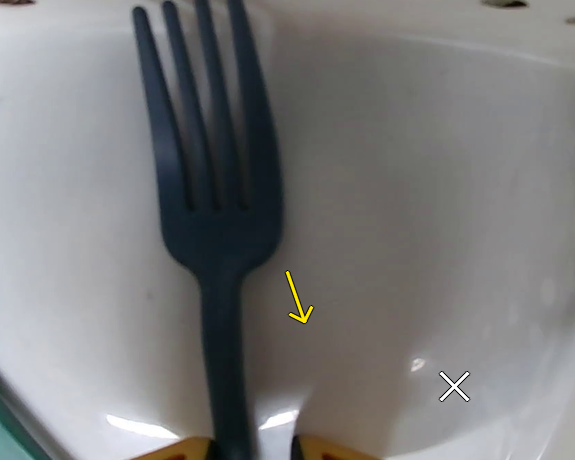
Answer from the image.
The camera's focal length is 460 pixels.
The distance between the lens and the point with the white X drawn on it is 92mm.
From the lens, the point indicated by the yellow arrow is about 88mm away.
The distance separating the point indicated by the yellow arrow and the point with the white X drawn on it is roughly 38mm.
